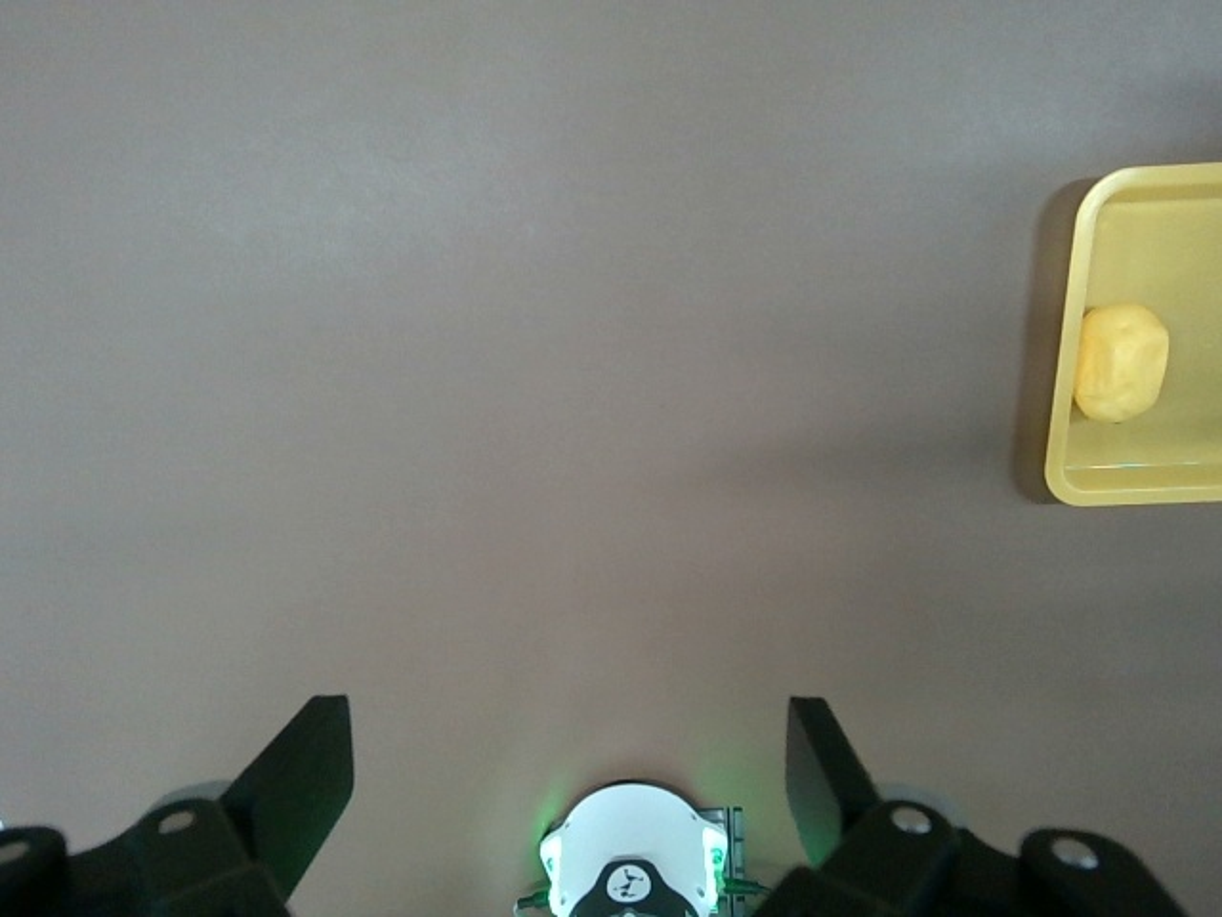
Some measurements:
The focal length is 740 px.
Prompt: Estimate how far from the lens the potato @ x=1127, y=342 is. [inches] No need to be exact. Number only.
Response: 22

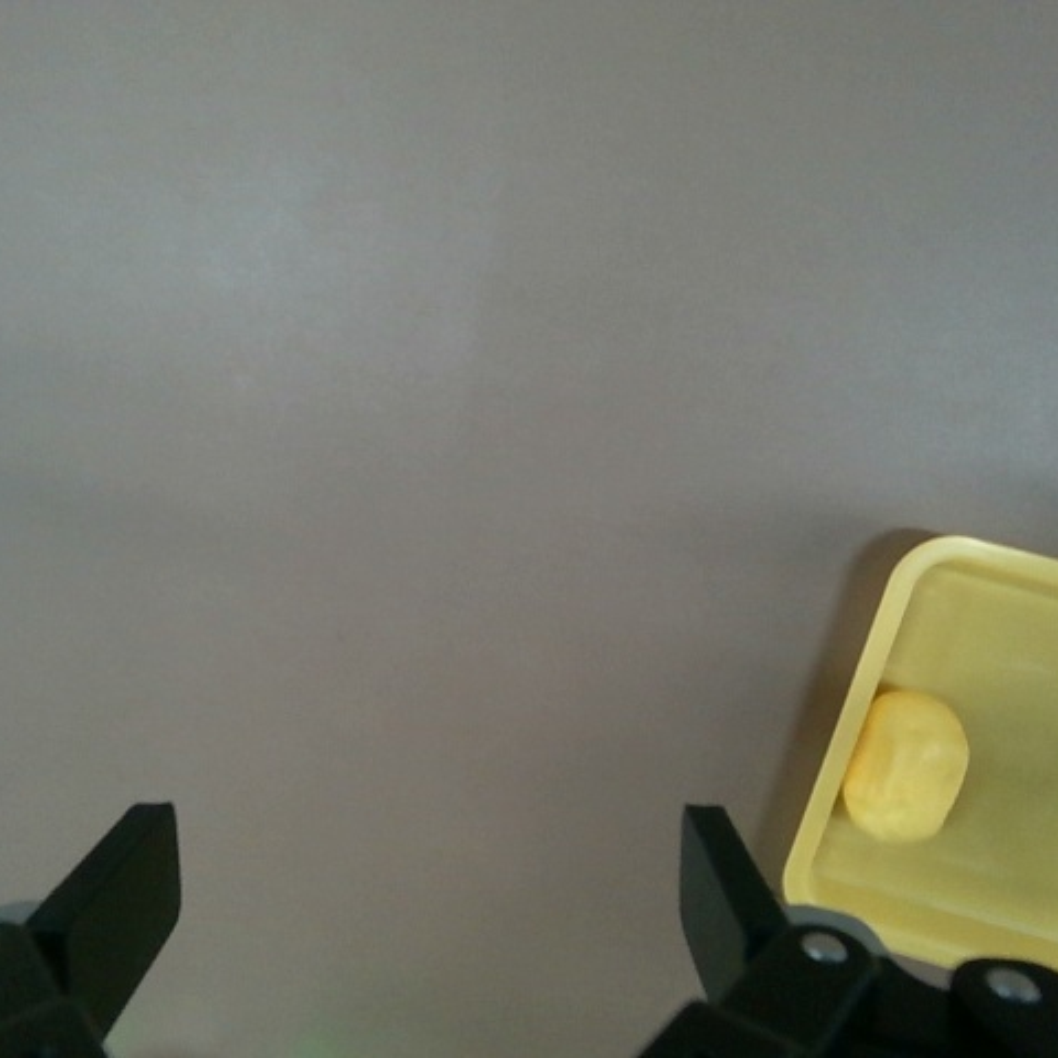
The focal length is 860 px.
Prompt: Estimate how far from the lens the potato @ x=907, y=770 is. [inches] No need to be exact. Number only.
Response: 19

